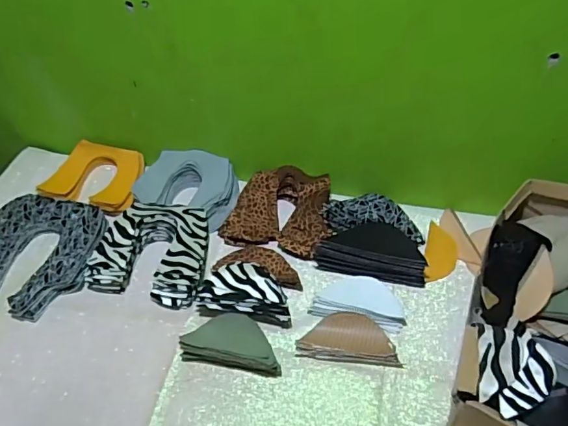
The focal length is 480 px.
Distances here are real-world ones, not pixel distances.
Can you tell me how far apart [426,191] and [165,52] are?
1.386 ft

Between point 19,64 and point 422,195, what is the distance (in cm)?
64.2

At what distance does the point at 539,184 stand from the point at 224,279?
1.374ft

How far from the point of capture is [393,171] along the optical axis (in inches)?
28.74

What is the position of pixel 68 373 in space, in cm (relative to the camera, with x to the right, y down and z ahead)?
(-27.1, 20.2, 61.0)

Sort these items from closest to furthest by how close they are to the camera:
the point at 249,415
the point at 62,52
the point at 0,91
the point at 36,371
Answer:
the point at 249,415 → the point at 36,371 → the point at 62,52 → the point at 0,91

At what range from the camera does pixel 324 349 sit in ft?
1.966

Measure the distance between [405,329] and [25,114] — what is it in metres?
0.712

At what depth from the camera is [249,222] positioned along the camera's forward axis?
72.2cm

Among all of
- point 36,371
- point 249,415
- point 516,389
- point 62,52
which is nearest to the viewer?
point 516,389

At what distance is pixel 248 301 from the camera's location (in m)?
0.607

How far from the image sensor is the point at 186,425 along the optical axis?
1.828ft

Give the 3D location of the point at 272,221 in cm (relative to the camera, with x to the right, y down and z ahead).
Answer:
(-1.7, 1.2, 73.0)

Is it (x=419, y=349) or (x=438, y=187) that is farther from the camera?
(x=438, y=187)

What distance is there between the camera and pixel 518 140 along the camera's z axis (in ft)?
2.088

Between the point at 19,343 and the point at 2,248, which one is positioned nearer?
the point at 19,343

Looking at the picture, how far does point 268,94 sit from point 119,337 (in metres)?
0.387

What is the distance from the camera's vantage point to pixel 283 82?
0.680m

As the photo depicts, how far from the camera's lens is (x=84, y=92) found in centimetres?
74.5

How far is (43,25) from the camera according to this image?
66.7 centimetres

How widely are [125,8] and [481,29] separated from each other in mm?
443

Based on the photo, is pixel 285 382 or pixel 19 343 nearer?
pixel 285 382

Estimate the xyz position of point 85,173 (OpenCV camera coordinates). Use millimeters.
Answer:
(-330, -65, 807)
